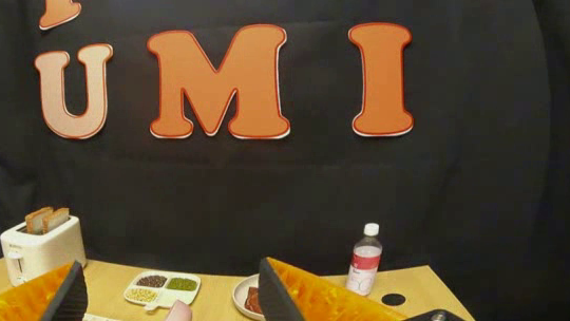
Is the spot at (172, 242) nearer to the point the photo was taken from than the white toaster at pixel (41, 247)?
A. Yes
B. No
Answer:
B
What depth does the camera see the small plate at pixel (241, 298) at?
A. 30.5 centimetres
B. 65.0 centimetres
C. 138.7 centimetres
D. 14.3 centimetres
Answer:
B
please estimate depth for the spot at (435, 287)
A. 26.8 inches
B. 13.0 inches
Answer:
A
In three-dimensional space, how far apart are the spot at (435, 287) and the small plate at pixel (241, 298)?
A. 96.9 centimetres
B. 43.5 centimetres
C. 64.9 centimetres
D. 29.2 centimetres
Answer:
B
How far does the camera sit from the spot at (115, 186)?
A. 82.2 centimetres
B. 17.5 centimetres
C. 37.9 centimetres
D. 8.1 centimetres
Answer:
A
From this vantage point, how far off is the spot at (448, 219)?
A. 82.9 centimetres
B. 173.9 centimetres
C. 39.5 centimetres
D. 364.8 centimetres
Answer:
A
